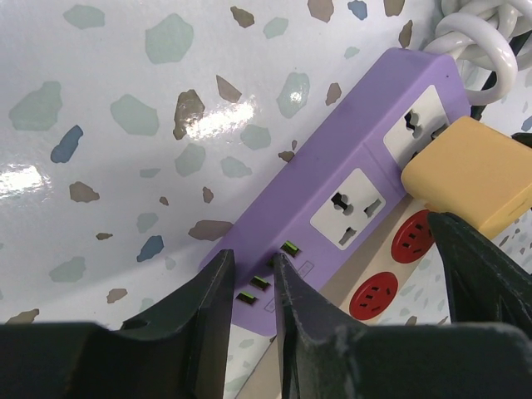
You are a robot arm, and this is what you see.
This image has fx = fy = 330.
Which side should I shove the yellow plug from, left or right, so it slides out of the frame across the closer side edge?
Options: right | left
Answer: left
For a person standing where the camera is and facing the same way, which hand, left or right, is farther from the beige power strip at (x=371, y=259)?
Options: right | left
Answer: left
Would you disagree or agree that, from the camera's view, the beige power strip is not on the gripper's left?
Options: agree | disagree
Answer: agree
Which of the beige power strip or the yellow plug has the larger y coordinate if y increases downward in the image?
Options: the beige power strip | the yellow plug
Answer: the beige power strip
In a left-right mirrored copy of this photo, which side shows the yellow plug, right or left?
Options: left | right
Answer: left
